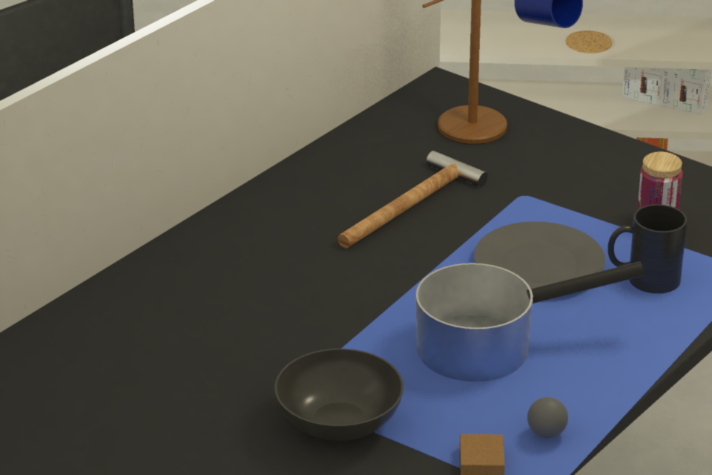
So how far away from us is the spot at [406, 199] in this picture in meters? A rough figure will do. Digits only.
Answer: 3.3
Quick one: the hammer at [415, 195] nearer the lens than the spot at [113, 414]?
Answer: No
what depth is the mug at [655, 247] at
(Unit: meters) A rough figure will do. Digits only.
Answer: 3.1
